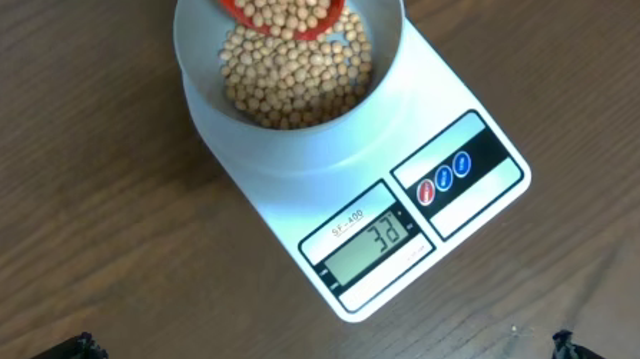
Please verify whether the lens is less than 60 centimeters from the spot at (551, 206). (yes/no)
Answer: Yes
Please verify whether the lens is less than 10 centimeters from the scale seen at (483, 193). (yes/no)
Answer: No
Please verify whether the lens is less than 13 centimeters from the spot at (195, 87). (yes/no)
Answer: No
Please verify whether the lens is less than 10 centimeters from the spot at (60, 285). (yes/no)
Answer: No
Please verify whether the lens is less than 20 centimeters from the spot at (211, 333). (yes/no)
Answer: No
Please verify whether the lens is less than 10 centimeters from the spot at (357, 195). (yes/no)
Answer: No
